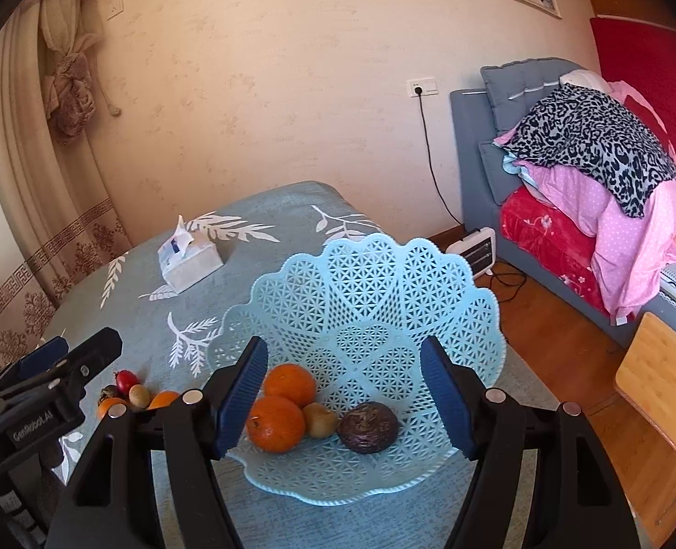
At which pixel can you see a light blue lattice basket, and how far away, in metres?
[368, 264], 0.257 metres

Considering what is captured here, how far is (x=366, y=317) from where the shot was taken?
25.4cm

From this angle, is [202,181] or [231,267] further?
[202,181]

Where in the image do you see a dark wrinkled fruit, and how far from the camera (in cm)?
(368, 427), 15.2 cm

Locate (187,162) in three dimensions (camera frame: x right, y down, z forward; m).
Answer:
(-0.634, -0.465, 0.982)

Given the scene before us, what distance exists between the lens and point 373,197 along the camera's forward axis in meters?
1.329

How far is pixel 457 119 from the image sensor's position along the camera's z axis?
3.961 feet

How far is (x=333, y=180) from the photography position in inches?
48.30

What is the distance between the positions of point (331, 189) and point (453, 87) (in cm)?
117.2

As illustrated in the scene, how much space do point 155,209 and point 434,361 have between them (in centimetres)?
128.4

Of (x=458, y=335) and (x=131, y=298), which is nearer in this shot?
(x=458, y=335)

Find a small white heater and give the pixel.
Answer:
(477,250)

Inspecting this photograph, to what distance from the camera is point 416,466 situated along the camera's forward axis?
116 millimetres

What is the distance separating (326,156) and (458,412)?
1.232m

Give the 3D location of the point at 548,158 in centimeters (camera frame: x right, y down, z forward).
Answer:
(90.0, -49.4, 86.9)

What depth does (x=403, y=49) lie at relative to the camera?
99.0cm

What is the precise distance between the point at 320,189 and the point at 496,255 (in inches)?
46.96

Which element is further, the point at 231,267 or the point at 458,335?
the point at 231,267

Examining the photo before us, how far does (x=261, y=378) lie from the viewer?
106 mm

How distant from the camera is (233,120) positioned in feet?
3.170

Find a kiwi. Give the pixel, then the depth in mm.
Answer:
(320, 420), 169 mm

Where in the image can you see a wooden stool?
(663, 382)
